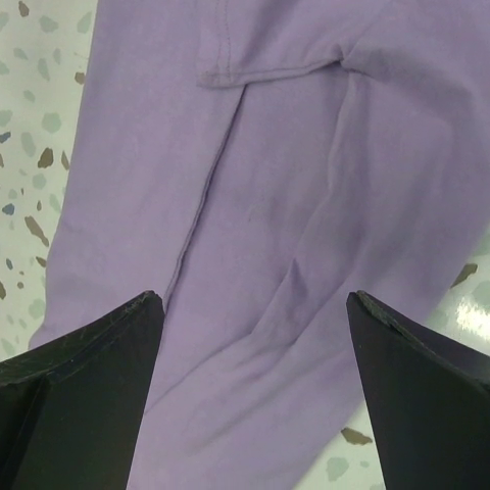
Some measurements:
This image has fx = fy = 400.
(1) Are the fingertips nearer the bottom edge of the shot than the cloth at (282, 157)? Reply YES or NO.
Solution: YES
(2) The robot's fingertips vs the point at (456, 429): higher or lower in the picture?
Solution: higher
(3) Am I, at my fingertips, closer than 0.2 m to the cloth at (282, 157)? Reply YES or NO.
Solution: YES
